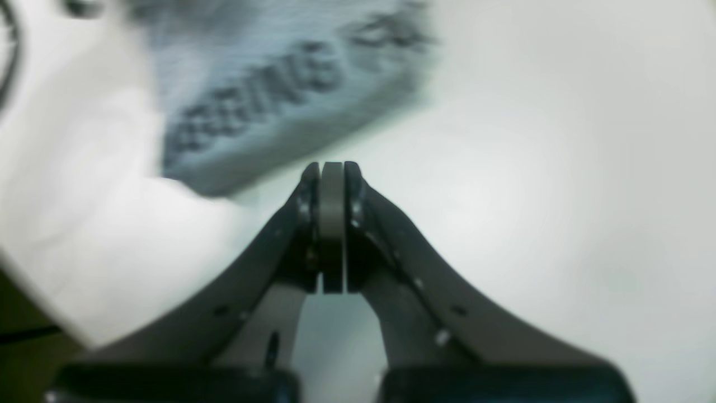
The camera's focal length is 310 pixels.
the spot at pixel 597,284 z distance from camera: 19.4 cm
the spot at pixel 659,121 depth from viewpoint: 19.2 cm
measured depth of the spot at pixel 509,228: 20.5 cm
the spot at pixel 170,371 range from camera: 3.7 cm
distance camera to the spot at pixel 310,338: 22.3 cm
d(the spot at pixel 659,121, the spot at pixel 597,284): 11.1 cm
